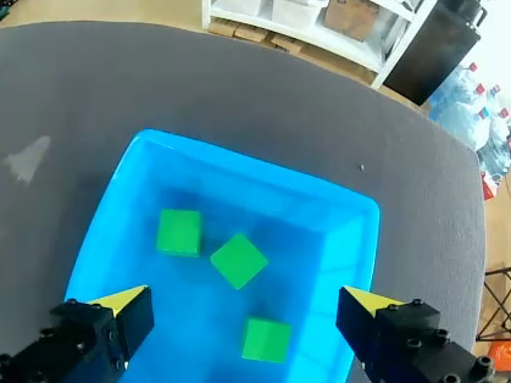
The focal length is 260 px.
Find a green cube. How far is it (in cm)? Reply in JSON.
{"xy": [239, 260], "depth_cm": 16.8}
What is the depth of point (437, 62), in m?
0.985
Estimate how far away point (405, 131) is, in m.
0.275
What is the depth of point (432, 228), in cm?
23.7
